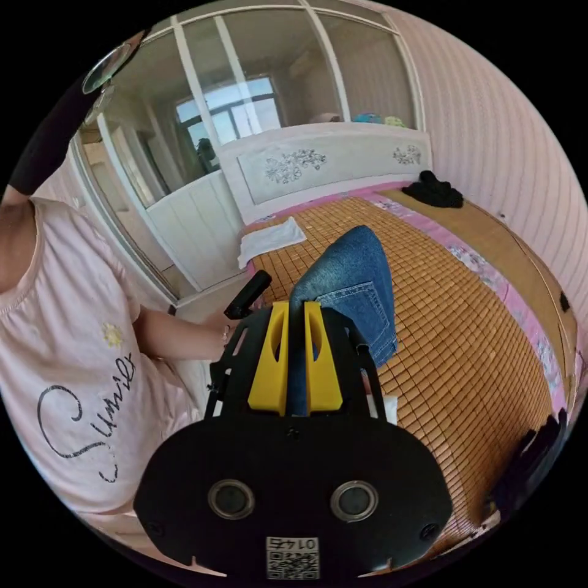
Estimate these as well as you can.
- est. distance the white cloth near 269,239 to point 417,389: 0.857 m.
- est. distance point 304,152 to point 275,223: 0.510 m.
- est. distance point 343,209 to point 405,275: 0.628 m.
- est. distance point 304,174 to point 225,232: 0.702 m.
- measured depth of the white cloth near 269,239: 0.842 m.
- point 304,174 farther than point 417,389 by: 0.620 m.
